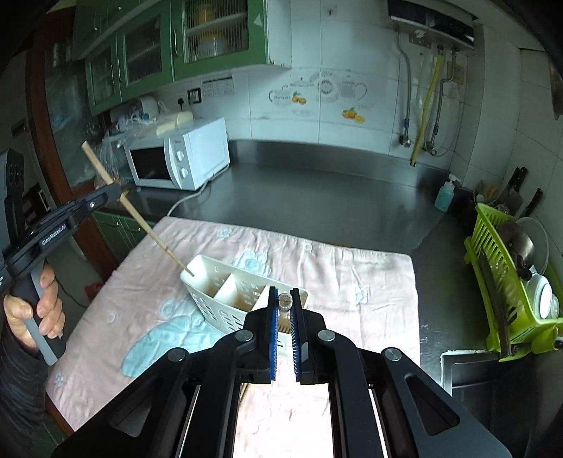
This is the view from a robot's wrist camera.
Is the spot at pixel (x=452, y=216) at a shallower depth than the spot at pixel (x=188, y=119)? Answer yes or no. yes
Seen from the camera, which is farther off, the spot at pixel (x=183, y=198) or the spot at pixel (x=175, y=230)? spot at pixel (x=183, y=198)
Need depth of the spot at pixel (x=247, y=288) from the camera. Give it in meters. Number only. 0.346
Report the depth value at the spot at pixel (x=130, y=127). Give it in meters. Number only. 0.711
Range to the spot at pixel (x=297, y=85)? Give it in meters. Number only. 0.766
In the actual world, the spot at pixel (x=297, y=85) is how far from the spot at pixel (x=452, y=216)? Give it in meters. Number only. 0.869
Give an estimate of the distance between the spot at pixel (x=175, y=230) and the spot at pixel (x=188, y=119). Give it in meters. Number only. 0.647
